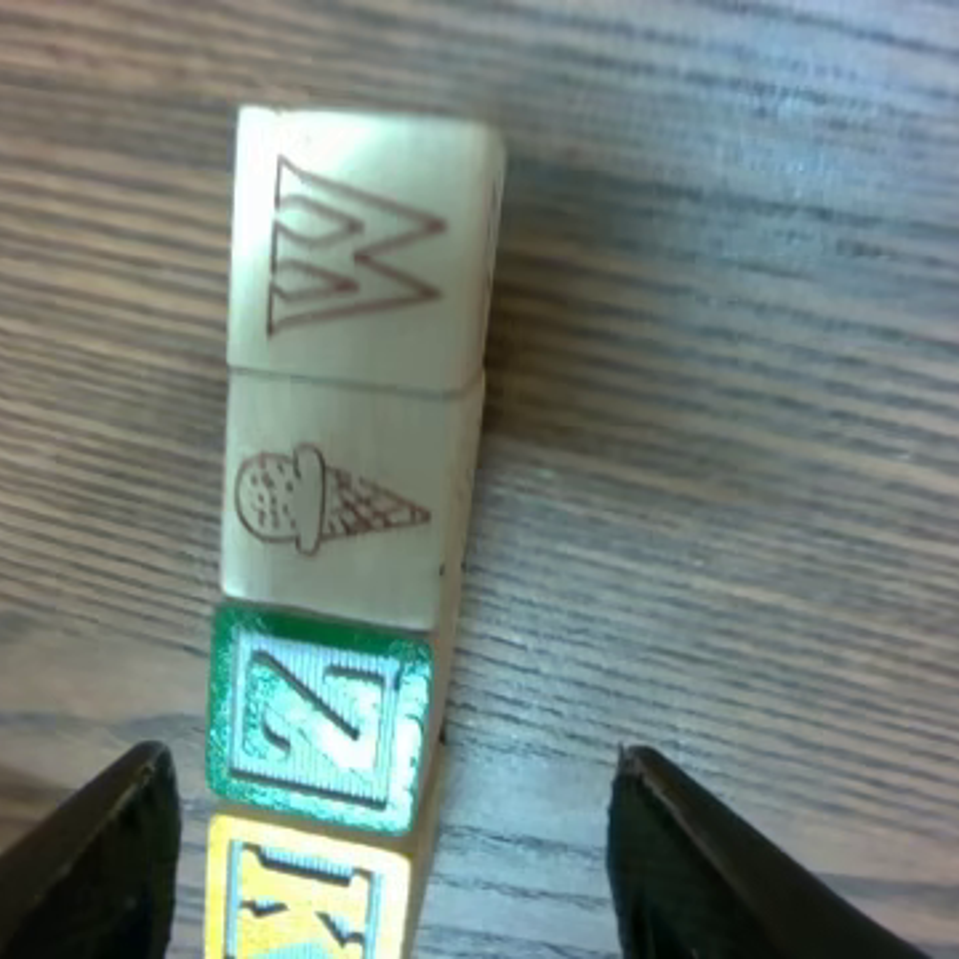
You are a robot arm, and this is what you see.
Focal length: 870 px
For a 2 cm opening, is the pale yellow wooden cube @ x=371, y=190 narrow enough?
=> nope
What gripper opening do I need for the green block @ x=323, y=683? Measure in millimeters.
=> 29
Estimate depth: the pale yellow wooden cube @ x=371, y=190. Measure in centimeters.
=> 9.7
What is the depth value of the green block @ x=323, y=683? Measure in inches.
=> 4.4
